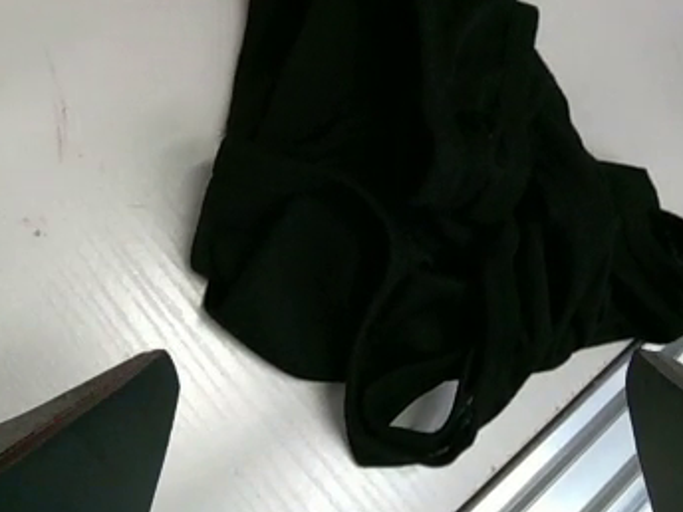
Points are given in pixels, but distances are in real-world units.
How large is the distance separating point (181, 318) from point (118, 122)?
8.5 cm

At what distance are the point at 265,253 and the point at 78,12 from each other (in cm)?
12.9

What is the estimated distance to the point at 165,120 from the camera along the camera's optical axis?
13.21 inches

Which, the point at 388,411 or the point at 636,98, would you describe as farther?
the point at 636,98

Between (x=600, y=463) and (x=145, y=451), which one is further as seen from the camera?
(x=600, y=463)

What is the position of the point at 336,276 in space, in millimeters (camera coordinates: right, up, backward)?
(-2, -8, -315)

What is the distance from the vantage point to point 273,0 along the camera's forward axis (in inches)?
13.69

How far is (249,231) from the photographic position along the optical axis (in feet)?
1.02

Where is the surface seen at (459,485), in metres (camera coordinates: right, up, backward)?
(0.054, -0.104, -0.349)

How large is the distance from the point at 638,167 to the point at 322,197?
199 mm

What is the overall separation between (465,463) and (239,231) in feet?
0.48

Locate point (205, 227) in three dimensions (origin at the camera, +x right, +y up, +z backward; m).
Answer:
(-0.053, 0.011, -0.315)

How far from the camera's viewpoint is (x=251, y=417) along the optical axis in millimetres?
326

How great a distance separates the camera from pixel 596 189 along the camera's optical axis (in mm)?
332

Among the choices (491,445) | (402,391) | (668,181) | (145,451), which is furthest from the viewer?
(668,181)

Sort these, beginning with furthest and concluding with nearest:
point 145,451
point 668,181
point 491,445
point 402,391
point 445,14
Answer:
point 668,181
point 491,445
point 402,391
point 445,14
point 145,451

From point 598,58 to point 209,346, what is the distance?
10.08 inches

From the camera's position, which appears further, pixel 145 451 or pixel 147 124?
pixel 147 124

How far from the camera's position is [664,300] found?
37.2cm

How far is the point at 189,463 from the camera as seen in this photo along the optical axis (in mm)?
316

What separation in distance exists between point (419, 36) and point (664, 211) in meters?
0.17

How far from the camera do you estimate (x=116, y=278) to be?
1.047 ft

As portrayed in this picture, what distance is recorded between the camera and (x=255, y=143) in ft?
1.03
